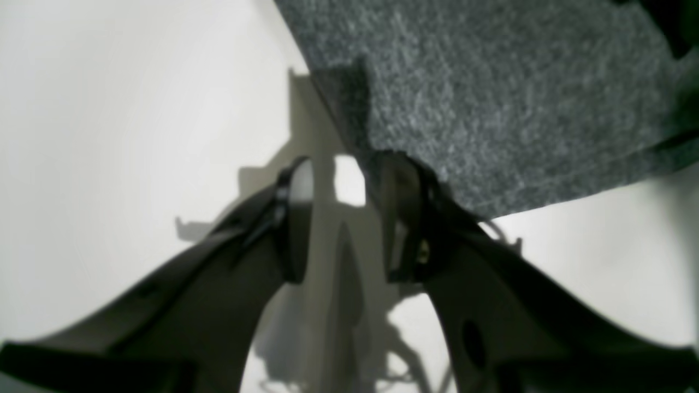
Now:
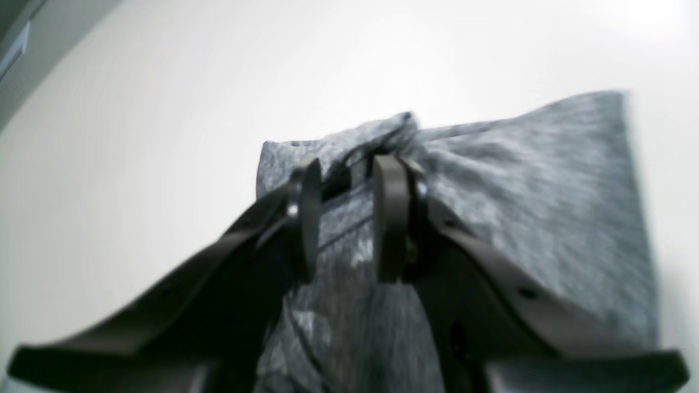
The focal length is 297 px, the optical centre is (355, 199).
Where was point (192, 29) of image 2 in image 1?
out of view
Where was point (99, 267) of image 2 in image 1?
out of view
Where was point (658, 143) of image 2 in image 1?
out of view
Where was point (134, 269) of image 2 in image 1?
[25, 124]
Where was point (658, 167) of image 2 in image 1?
out of view
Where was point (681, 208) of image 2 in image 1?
out of view
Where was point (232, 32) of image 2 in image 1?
out of view
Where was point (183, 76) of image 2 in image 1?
out of view
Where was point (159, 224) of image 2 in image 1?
[51, 48]
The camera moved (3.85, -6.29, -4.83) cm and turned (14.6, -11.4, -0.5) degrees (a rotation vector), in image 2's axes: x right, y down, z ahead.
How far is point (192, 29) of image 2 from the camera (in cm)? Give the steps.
Match in image 1: out of view, so can't triangulate
Depth by eye ≈ 27.5 cm
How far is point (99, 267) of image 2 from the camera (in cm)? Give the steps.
Match in image 1: out of view, so can't triangulate
Depth by eye ≈ 29.7 cm
